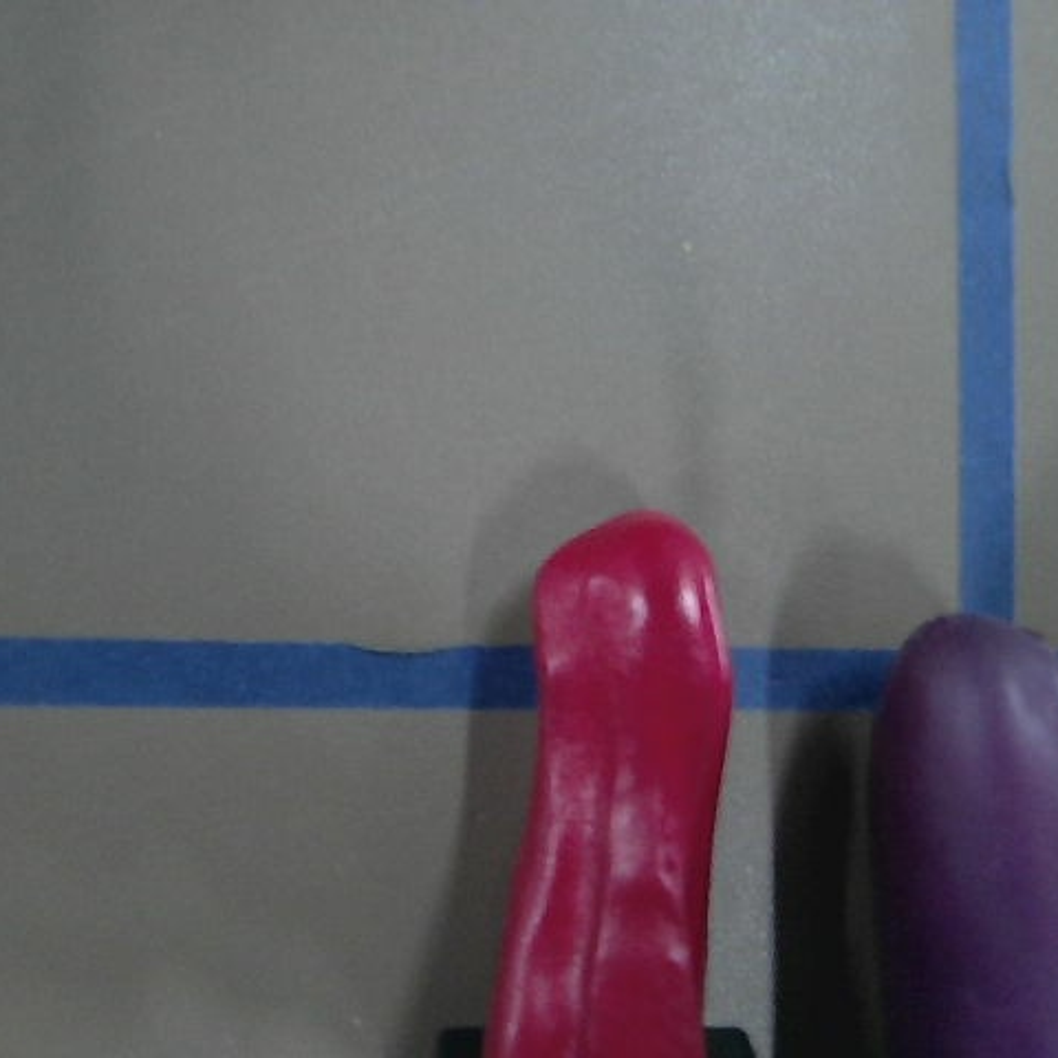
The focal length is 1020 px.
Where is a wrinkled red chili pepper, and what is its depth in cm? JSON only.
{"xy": [605, 926], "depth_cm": 13.5}
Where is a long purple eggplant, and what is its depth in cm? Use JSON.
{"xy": [1017, 869], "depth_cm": 13.4}
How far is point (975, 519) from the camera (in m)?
0.169
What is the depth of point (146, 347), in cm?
15.3
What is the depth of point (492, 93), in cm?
16.0
